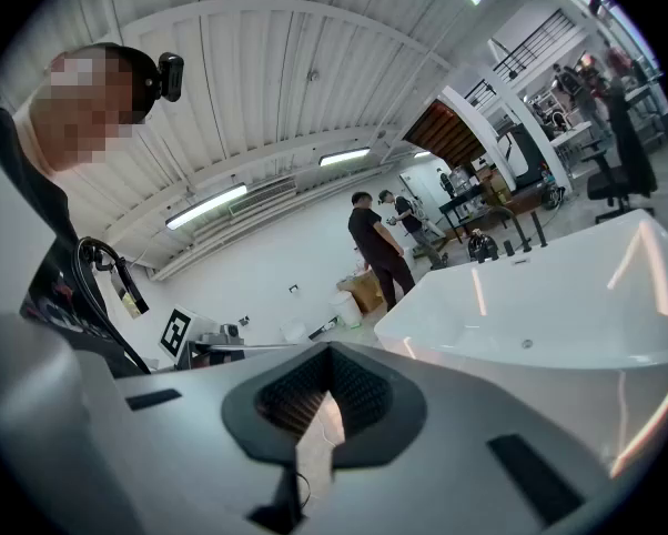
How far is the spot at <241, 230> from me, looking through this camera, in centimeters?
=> 259.6 cm
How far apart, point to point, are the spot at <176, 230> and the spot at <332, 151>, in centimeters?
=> 292.5 cm
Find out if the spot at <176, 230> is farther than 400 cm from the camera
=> no
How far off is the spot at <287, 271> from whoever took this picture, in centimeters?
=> 313.9 cm
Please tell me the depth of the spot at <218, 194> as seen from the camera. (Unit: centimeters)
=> 165.5 cm
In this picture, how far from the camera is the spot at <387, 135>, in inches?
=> 112.7 in
